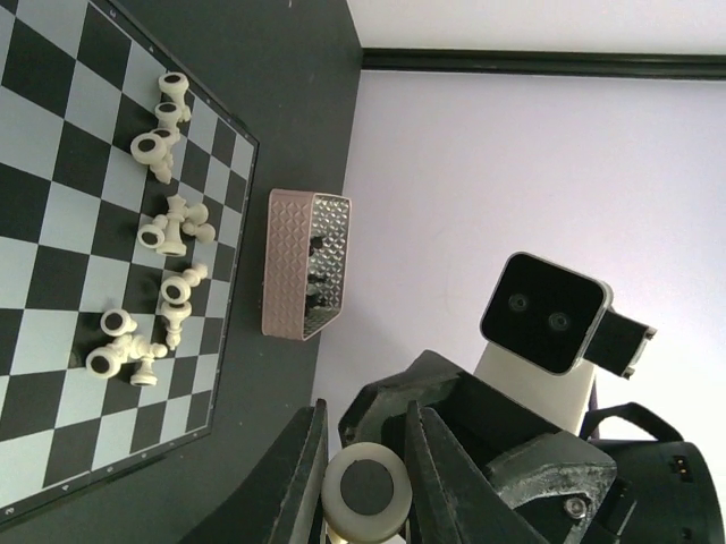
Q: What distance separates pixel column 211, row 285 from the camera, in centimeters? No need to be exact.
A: I'd say 37cm.
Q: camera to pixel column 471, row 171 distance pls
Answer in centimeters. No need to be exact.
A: Maybe 79cm.
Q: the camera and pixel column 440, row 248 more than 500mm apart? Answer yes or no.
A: yes
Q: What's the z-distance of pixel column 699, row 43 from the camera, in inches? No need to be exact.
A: Approximately 27in.
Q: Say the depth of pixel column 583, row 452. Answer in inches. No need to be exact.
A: It's roughly 6in from the lens.
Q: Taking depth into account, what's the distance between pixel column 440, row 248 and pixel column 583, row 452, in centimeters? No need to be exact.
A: About 65cm.
